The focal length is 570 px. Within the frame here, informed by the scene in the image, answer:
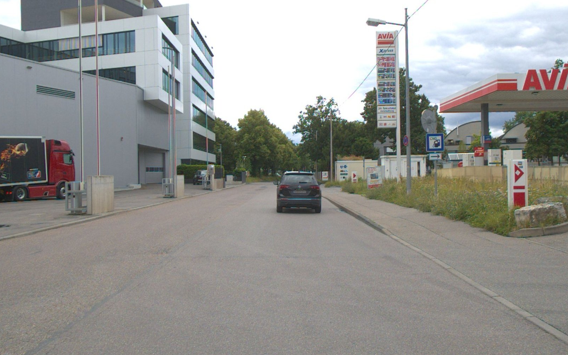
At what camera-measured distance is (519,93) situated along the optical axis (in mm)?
29876

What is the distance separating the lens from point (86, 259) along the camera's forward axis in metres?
10.1

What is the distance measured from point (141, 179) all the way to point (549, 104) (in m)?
43.8

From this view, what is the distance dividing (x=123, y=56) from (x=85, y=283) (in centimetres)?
5264

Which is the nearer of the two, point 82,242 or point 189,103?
point 82,242

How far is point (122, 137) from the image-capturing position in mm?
51721

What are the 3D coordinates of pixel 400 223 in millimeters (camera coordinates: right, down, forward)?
(3257, 1224, 15904)

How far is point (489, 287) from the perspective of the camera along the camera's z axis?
7.60m

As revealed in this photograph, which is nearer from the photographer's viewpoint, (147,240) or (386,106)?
(147,240)

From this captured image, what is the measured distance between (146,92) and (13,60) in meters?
16.8

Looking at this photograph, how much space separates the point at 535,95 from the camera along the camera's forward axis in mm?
30576

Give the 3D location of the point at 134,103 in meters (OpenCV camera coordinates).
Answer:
(-14.01, -6.60, 53.42)

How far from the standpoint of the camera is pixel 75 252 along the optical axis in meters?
11.0

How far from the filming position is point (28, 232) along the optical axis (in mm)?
14647

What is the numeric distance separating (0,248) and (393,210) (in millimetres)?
13264

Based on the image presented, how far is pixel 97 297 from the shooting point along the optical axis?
7047 mm

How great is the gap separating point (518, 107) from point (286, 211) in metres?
21.6

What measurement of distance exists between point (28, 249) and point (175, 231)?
4.15 m

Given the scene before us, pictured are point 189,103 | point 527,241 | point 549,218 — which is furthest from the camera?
point 189,103

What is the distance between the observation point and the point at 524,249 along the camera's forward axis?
10.5m

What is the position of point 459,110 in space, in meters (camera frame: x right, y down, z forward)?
(11.59, -4.19, 37.38)

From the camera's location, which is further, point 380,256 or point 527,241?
point 527,241

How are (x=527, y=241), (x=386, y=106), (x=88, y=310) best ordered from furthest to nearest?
1. (x=386, y=106)
2. (x=527, y=241)
3. (x=88, y=310)
